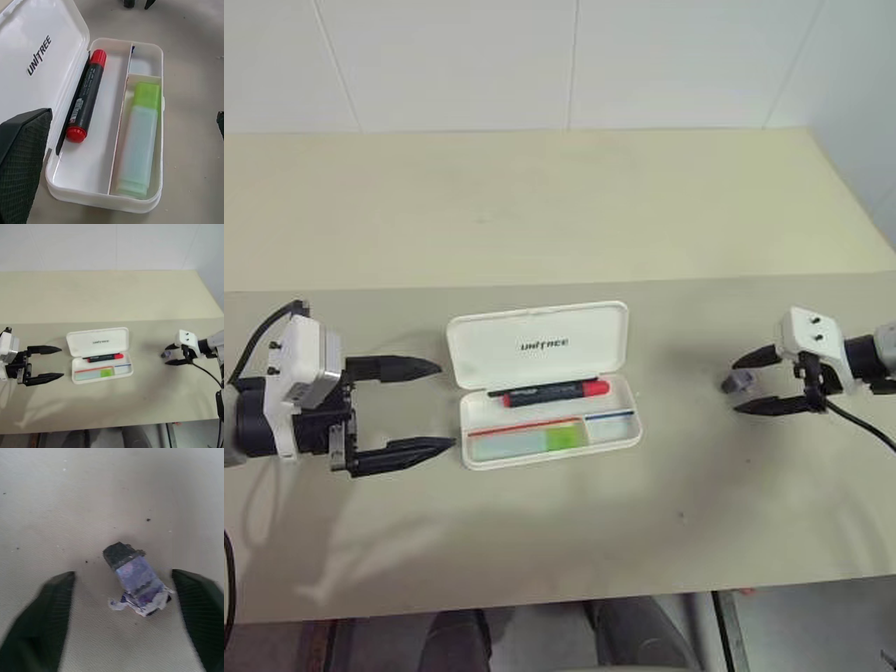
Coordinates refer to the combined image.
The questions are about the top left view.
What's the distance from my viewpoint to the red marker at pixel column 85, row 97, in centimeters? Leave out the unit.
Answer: 22.8
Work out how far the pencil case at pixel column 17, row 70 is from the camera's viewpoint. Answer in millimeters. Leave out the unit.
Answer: 182
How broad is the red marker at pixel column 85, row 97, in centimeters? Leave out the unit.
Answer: 1.7
